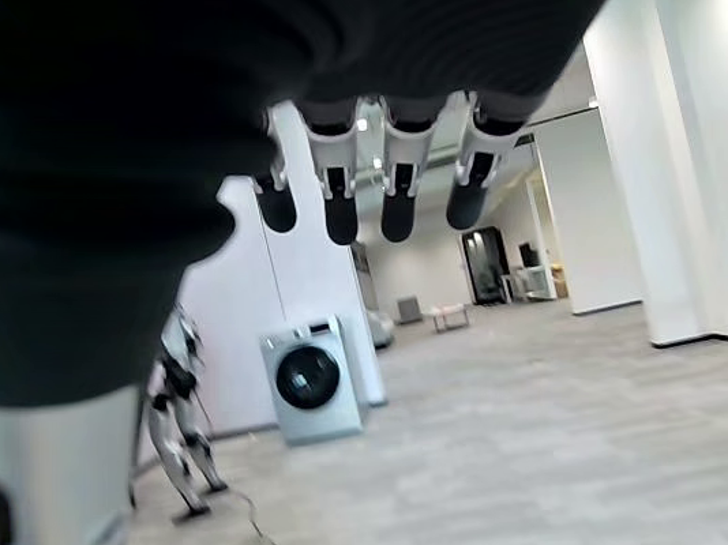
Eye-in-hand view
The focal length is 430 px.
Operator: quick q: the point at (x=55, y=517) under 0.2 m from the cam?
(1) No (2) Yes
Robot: (2) Yes
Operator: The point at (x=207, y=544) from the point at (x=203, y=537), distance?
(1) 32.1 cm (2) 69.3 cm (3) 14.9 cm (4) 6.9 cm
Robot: (4) 6.9 cm
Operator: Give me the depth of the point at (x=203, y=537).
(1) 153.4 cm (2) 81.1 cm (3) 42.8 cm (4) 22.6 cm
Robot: (1) 153.4 cm
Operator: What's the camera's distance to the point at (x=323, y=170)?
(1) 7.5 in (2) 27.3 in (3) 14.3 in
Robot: (1) 7.5 in
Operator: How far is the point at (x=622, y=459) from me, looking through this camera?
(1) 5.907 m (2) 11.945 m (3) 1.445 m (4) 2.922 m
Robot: (3) 1.445 m
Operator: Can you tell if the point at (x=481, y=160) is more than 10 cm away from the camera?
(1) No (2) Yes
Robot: (2) Yes
